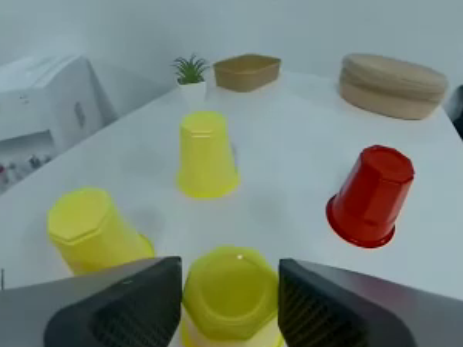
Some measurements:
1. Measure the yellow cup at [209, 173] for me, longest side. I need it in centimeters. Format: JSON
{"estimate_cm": 9.3}
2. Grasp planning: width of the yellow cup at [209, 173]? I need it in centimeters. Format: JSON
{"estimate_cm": 5.3}
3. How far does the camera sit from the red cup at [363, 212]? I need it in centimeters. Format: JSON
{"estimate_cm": 18.4}
